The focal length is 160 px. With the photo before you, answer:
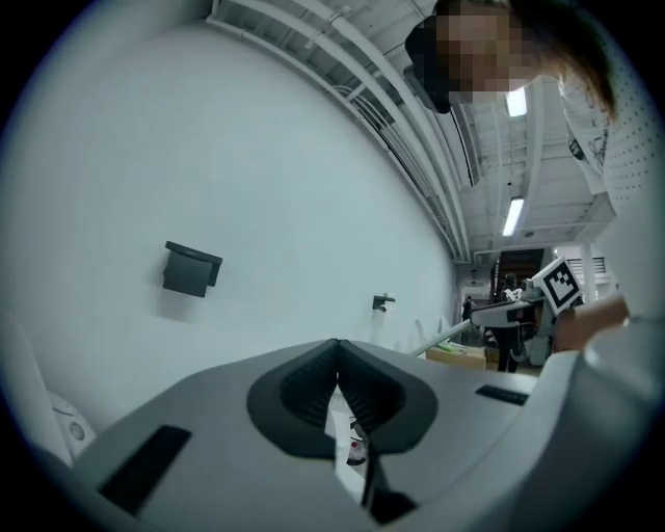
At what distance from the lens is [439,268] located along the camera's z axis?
2.52 m

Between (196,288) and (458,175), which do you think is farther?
(458,175)

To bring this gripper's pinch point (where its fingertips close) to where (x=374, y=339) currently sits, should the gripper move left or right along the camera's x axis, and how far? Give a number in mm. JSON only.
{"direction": "right", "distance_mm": 294}

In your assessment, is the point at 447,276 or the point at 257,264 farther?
the point at 447,276

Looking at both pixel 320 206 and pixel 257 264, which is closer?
pixel 257 264

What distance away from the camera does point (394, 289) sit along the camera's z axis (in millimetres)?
1326

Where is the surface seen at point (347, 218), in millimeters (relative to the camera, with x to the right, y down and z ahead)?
(85, -289, 968)

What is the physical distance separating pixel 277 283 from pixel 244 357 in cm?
33.5

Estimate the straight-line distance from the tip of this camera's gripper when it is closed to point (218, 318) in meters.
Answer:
0.57

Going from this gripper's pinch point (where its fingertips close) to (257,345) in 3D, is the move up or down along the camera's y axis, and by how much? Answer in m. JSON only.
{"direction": "down", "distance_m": 0.275}

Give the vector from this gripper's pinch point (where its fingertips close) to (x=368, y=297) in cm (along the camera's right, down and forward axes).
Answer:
(22.9, 18.0, 95.2)

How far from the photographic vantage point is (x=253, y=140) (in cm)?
57.3

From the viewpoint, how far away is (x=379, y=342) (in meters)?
1.13

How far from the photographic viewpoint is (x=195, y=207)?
0.44 m

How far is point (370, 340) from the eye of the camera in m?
1.05

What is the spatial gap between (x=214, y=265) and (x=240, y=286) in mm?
152

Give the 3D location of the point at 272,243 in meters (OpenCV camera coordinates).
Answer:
(-0.261, -0.088, 0.639)

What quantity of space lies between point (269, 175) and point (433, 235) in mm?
2707

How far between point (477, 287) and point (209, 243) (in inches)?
257.25

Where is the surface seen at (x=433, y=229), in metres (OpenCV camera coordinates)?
(1.774, -0.627, 2.488)

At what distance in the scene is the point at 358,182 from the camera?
3.563 feet

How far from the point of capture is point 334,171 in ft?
3.00

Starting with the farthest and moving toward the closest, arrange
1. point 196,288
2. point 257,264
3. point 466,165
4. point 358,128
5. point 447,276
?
1. point 447,276
2. point 466,165
3. point 358,128
4. point 257,264
5. point 196,288

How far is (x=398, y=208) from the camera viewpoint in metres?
1.51

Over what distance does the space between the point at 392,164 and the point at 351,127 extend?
683 millimetres

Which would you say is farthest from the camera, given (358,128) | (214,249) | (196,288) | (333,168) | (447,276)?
(447,276)

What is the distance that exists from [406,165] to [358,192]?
42.45 inches
